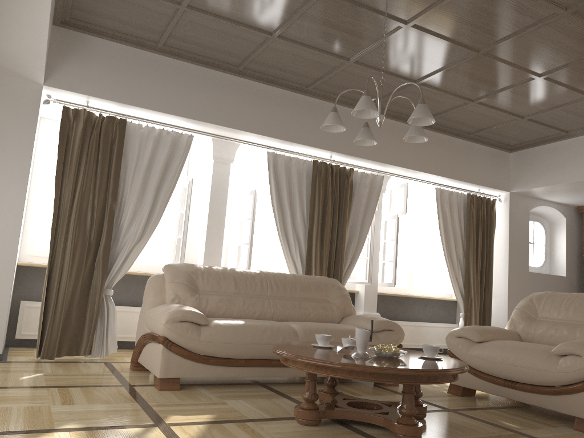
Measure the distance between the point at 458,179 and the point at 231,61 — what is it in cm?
332

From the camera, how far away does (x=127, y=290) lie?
5.35 m

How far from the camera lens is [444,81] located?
16.5 feet

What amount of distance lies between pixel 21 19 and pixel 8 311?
224 cm

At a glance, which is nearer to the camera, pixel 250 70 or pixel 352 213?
pixel 250 70

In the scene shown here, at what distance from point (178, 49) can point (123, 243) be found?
1892 millimetres

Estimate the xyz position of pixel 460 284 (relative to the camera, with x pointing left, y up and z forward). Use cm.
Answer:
(-220, -86, 661)

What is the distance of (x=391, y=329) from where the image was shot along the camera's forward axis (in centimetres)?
433

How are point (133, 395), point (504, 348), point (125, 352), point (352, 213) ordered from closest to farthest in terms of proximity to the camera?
point (133, 395), point (504, 348), point (125, 352), point (352, 213)

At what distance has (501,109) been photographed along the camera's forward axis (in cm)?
562

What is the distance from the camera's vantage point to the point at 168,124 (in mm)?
4902

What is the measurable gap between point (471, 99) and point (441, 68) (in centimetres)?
85

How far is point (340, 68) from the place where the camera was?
15.9 feet

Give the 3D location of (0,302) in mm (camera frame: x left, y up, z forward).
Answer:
(2321, -666, 4031)

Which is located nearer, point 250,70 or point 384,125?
point 250,70

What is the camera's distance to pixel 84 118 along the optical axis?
453 cm

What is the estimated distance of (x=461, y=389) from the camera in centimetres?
407

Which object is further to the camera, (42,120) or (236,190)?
(236,190)

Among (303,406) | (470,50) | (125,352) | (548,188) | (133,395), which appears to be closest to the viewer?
(303,406)

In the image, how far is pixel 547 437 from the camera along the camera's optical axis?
296cm

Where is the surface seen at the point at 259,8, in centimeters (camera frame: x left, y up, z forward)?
(26, 165, 397)

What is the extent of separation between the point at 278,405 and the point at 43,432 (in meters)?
1.41

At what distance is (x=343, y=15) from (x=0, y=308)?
3.58m
